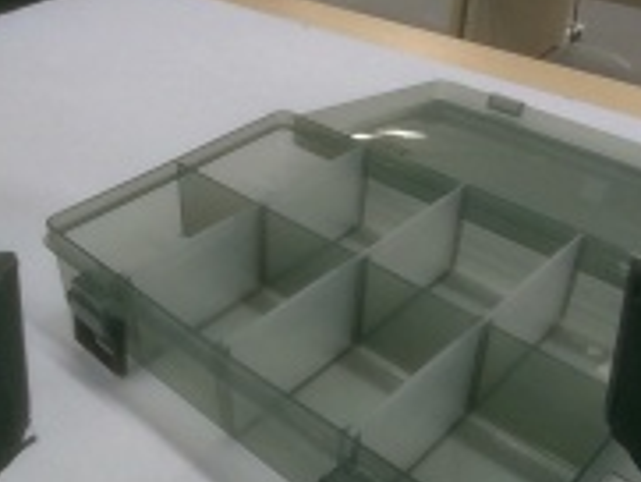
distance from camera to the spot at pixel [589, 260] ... 28.3cm
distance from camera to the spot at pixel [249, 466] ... 24.1cm
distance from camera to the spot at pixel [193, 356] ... 23.2cm
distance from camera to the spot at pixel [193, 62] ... 51.1cm
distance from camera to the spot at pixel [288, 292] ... 30.4cm
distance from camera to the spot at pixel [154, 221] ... 31.6cm
